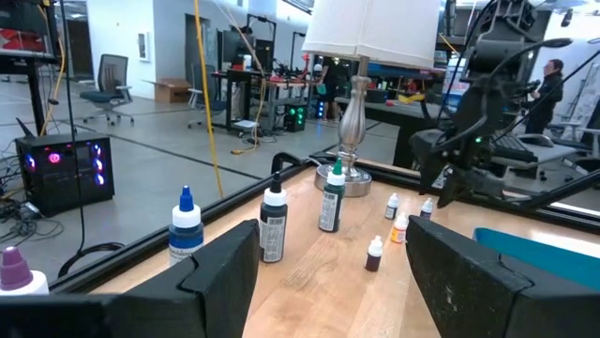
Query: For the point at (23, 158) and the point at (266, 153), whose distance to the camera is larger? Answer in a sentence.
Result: The point at (266, 153) is farther.
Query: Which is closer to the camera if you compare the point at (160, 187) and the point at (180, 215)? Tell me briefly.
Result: Looks like the point at (180, 215).
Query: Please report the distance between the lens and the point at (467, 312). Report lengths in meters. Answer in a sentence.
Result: Its depth is about 0.07 m.
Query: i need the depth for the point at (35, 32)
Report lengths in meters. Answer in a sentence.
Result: It's roughly 2.24 m from the lens.
